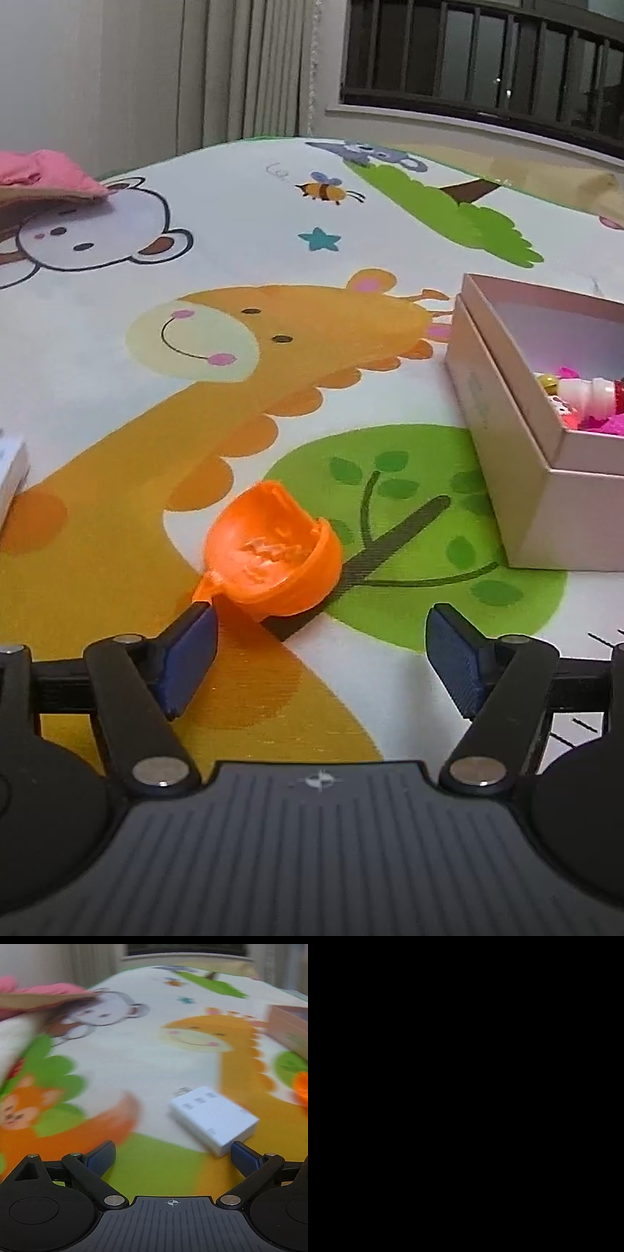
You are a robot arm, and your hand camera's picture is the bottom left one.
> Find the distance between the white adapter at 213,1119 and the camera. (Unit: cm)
about 16.7 centimetres
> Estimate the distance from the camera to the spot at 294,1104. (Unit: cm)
about 19.3 centimetres
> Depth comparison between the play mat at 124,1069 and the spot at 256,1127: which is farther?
the play mat at 124,1069
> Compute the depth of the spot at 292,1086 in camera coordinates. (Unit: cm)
about 21.9 centimetres
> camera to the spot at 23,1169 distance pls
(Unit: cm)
about 7.6 centimetres
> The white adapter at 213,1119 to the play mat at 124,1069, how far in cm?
about 16.4 centimetres
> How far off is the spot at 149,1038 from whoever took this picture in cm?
about 36.2 centimetres
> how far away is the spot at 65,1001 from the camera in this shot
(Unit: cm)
about 39.9 centimetres
